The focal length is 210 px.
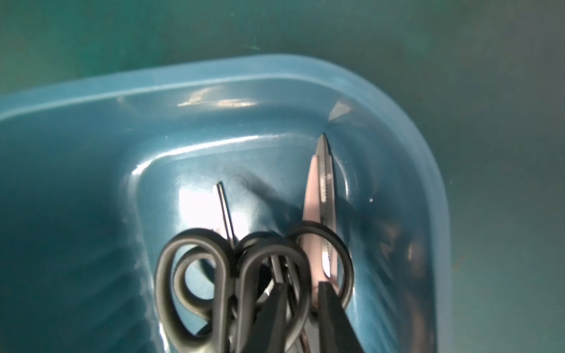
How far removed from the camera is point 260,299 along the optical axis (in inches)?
4.06

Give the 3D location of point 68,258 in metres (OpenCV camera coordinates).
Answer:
(-0.099, 0.035, 0.102)

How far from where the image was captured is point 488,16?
0.116 meters

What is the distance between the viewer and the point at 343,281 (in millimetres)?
109

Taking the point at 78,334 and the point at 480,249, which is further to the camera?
the point at 480,249

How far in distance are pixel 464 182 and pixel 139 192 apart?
0.652 feet

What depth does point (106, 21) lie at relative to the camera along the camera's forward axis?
0.126 metres

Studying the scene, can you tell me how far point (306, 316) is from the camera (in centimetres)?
9.8

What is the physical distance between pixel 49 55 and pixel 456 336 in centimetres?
30.3

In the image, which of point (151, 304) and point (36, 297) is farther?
point (151, 304)

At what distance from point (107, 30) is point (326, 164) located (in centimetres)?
14.4

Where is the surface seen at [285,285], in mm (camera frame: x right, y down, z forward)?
(1, 45, 94)

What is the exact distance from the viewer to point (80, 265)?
10.6cm

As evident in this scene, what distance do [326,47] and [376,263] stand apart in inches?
4.54

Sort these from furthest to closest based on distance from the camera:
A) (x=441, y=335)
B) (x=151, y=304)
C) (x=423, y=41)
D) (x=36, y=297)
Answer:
(x=151, y=304)
(x=423, y=41)
(x=36, y=297)
(x=441, y=335)

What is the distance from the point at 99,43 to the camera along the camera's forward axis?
0.420 feet

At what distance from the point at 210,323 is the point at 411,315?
0.091 m

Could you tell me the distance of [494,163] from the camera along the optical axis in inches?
4.90

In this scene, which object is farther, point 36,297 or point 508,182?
point 508,182

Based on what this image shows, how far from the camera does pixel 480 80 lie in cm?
12.0

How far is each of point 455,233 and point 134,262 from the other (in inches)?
7.83

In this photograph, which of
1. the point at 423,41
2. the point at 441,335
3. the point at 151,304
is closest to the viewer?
the point at 441,335

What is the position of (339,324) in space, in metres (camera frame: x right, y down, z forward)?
(0.019, 0.046, 0.069)
